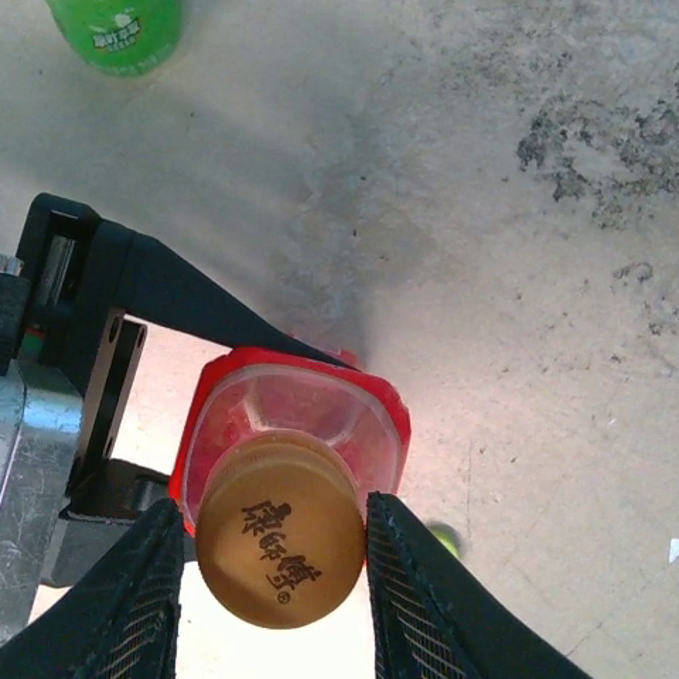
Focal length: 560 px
How far would my fingertips travel in a straight line to get to the green bottle at (122,36)? No need to be exact.

about 0.27 m

